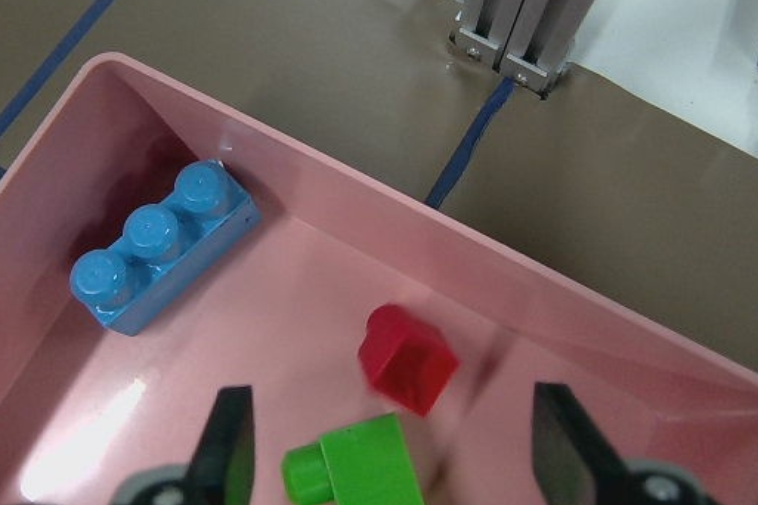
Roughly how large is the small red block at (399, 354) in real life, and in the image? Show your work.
Physical span: about 4.6 cm
Endpoints: (367, 335), (447, 383)
Apparent span = sqrt((447 - 367)^2 + (383 - 335)^2) = 93 px
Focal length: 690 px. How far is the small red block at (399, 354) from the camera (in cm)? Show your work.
Distance = focal length * physical span / apparent span = 690 * 4.6 / 93 = 34.1 cm
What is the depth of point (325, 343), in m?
0.357
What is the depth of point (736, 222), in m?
0.368
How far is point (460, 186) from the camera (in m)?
0.382
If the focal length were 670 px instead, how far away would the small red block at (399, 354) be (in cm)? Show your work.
Distance = focal length * physical span / apparent span = 670 * 4.6 / 93 = 33.1 cm
